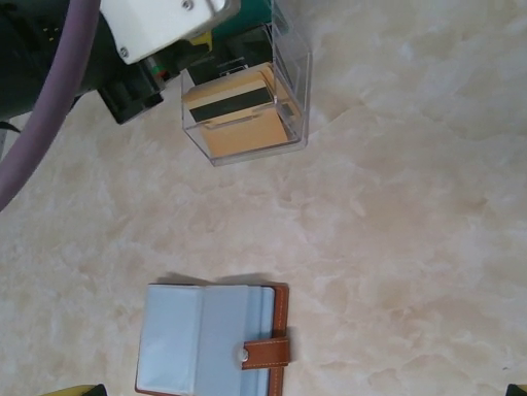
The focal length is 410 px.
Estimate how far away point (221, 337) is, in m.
0.333
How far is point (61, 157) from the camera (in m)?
0.554
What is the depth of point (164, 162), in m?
0.440
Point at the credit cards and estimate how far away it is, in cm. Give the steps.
Position in the image: (233, 103)
Opposite edges: (228, 75), (253, 149)
Apparent size = √((253 − 228)² + (149 − 75)²) = 78 px
Actual size ≈ 6.4 cm
Depth = focal length × actual size ÷ apparent size = 410 × 6.4 ÷ 78 = 33.6 cm
